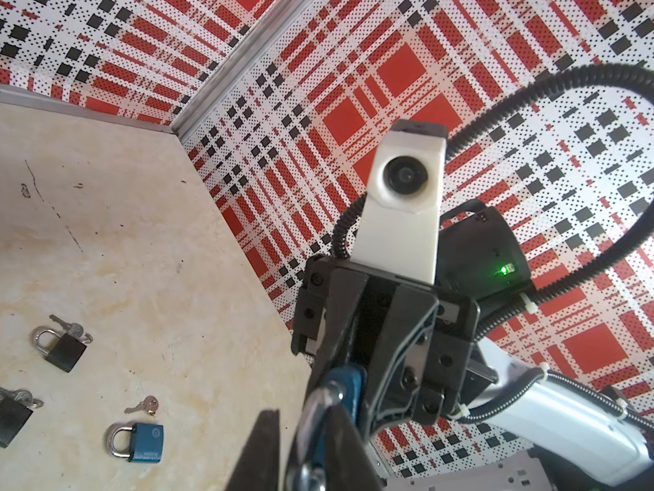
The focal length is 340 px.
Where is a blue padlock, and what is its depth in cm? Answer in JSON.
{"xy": [145, 447], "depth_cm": 38.6}
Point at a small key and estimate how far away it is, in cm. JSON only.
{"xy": [148, 406], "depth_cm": 42.8}
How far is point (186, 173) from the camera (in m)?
0.756
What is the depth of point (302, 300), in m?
0.209
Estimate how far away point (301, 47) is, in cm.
73.5
